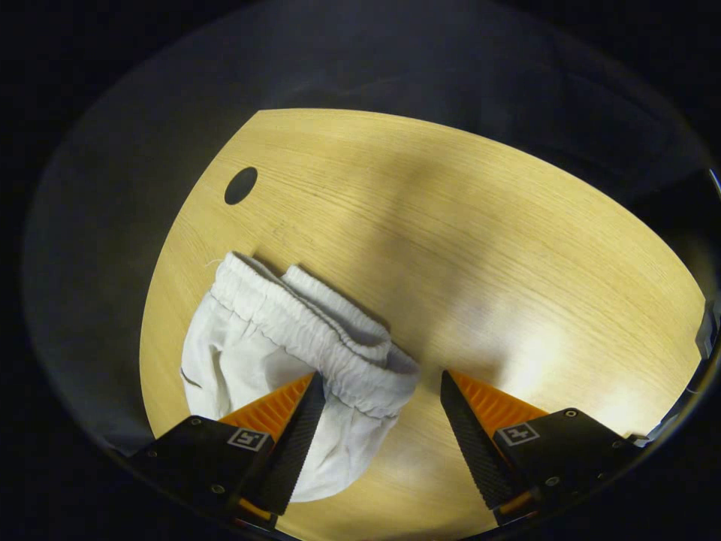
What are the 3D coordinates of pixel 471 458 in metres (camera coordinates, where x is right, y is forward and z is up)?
(0.047, 0.066, -0.088)

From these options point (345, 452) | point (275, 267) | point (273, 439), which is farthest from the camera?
point (275, 267)

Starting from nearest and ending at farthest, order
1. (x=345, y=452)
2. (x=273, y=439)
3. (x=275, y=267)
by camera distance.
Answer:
(x=273, y=439)
(x=345, y=452)
(x=275, y=267)

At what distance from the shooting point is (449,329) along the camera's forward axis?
139 millimetres

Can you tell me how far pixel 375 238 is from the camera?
16.6 cm

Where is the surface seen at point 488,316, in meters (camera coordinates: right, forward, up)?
(0.077, 0.132, -0.030)

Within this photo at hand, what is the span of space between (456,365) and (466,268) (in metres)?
0.068

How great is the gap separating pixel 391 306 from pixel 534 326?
0.304ft

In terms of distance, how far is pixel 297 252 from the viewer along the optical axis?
0.188 m

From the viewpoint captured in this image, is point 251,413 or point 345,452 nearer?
point 251,413

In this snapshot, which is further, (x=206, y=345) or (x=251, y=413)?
(x=206, y=345)

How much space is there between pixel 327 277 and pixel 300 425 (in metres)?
0.113

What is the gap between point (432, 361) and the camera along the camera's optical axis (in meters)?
0.138

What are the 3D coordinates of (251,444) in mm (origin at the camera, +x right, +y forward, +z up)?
(-39, 58, -66)

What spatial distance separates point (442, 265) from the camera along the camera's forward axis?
5.77 inches

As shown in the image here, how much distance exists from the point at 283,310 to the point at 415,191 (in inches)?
5.10

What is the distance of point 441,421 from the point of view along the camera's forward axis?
12.6 cm

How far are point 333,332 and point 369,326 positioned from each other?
0.023 metres

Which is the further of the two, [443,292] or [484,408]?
[443,292]

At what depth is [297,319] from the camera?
0.506 ft

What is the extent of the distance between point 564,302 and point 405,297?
10.4 centimetres

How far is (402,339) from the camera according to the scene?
5.81 inches

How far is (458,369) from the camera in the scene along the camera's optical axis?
0.130m
